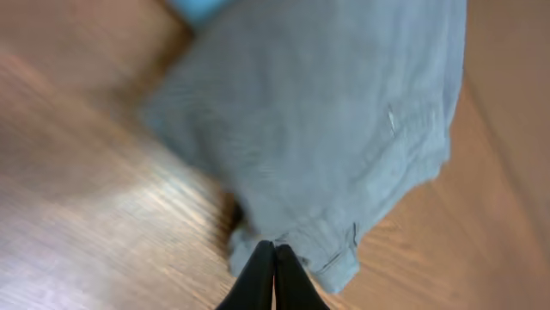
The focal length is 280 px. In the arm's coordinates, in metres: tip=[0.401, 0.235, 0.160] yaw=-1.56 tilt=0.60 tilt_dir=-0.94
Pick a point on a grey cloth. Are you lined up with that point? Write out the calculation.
Grey cloth: at (302, 104)
Going straight down, the gripper lands at: (180, 173)
Gap right in the image ≈ 0.068 m
Gap up in the image ≈ 0.056 m
Image right, in the arm's axes = (cos(yaw), sin(yaw)) = (cos(-1.56), sin(-1.56)) = (0.011, -1.000)
Image up, in the arm's axes = (-sin(yaw), cos(yaw)) = (1.000, 0.011)
Move = gap right × image right + gap up × image up = 0.068 × (0.011, -1.000) + 0.056 × (1.000, 0.011) = (0.057, -0.067) m
Target = tip + move = (0.401, 0.235) + (0.057, -0.067) = (0.458, 0.168) m
Length of the move = √(0.057² + (-0.067)²) = 0.088 m
Lined up (within 0.02 m)? 0.088 ≥ 0.02, so no
